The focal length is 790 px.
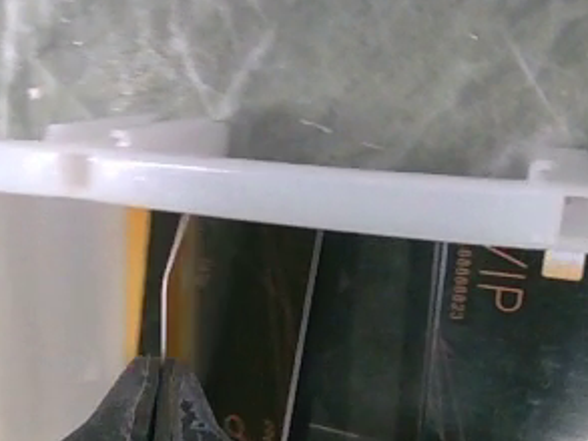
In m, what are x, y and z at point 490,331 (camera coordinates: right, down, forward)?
(0.047, 0.027, 0.195)

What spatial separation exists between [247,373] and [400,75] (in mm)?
85

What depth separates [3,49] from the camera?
0.234m

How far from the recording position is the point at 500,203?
0.128 m

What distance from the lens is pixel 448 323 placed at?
198 millimetres

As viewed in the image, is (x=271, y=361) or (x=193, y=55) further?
(x=193, y=55)

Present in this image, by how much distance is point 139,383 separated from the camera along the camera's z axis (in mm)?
122

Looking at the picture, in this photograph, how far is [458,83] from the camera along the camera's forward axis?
0.204m

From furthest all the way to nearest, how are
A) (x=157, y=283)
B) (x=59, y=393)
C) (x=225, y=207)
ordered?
(x=157, y=283) > (x=59, y=393) > (x=225, y=207)

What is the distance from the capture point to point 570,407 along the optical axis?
0.635 feet

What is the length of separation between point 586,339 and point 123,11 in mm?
149

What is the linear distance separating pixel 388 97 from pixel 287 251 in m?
0.050

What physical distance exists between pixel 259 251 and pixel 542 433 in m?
0.082

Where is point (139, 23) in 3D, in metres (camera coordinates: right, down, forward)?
(-0.044, -0.055, 0.222)

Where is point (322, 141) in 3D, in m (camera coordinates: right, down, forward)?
(0.007, -0.021, 0.215)

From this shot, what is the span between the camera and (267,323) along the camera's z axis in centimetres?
19.7

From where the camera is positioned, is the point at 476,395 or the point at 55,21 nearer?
the point at 476,395

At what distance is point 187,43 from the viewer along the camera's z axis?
219 mm

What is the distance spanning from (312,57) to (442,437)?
104mm

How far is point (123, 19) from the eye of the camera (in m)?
0.223

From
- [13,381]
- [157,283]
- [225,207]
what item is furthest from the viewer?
[157,283]

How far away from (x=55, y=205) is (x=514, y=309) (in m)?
0.112
